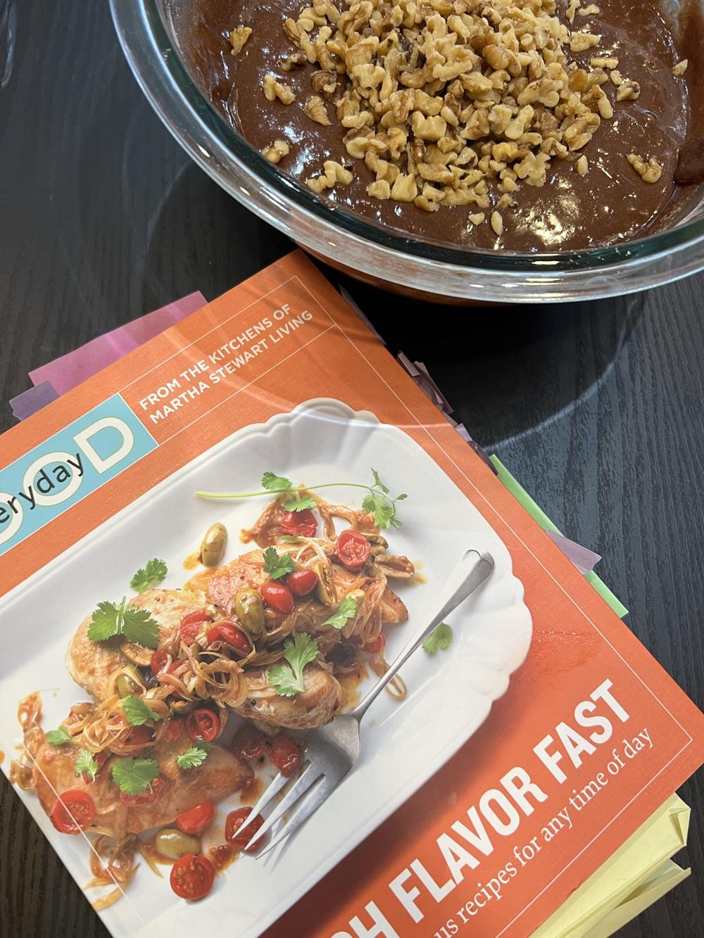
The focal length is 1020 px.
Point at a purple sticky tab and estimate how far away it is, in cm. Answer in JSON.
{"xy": [112, 345], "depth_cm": 32.5}
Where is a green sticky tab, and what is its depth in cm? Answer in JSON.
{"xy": [549, 525], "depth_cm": 32.3}
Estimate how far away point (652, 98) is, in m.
0.365
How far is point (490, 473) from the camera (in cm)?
32.1
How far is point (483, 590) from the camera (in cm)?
30.8
